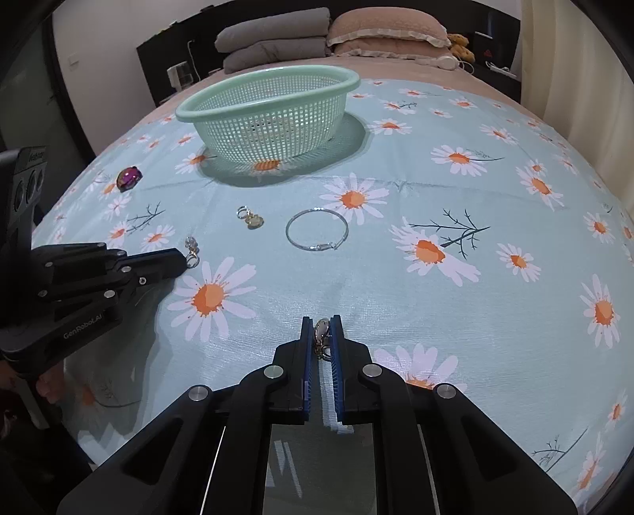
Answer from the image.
Q: quick q: the spot at 336,465 farther from cam than the spot at 302,221? True or false?
A: False
Q: Compute the depth of the spot at 433,257 in camera coordinates. Use centimeters. Tell me briefly.
A: Maybe 14.6 cm.
Q: From the camera's point of view, is the spot at 137,161 or the spot at 191,106 farther away? Tell me briefly.
A: The spot at 137,161 is further.
Q: Is the spot at 469,415 nearer to the camera than the spot at 368,366, or the other way round? Tell me briefly.
A: the spot at 469,415
Q: Quick check: how far is the spot at 137,161 from the spot at 433,257? Use centimeters. Tell me briefly.
A: 46.9 cm or so.
Q: Determine the distance from the spot at 336,465 to the spot at 469,415. Use centimeters. Tell me briefly.
A: It's about 6.9 cm.
